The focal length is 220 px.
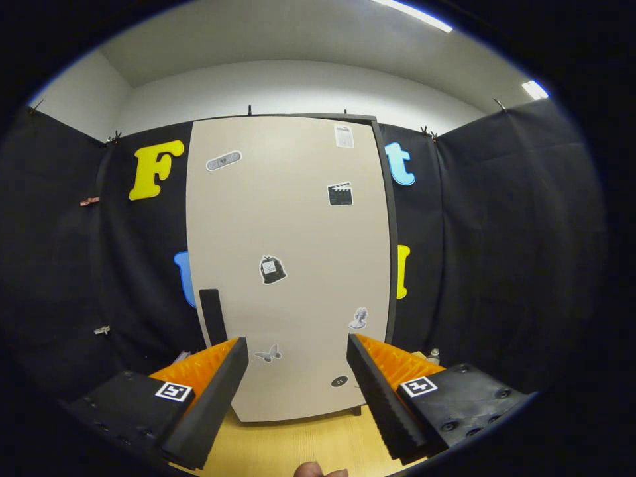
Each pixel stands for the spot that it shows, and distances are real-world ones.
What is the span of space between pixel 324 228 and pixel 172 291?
76.1cm

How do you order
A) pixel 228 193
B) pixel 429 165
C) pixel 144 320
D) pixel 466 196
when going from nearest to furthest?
pixel 228 193 → pixel 144 320 → pixel 466 196 → pixel 429 165

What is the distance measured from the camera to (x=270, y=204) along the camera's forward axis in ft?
1.044

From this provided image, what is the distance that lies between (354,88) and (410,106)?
15.31 inches

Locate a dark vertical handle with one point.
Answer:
(212,317)

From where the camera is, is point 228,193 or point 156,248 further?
point 156,248

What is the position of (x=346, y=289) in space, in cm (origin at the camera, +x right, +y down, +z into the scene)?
(5.0, 9.9, 35.7)

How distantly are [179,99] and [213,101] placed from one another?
222 mm

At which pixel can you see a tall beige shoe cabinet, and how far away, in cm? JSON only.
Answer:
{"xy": [290, 265], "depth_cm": 32.6}

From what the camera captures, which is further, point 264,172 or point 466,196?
point 466,196

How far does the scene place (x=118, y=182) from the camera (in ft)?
2.148

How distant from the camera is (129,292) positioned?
2.171 ft

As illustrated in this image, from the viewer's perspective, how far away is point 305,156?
13.34 inches

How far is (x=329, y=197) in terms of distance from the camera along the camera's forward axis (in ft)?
1.153

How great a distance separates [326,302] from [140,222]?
0.865m

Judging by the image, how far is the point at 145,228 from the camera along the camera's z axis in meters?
0.701

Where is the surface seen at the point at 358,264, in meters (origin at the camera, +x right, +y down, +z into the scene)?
(0.070, 0.051, 0.366)

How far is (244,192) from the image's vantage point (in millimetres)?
304

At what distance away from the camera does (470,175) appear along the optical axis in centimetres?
88.5
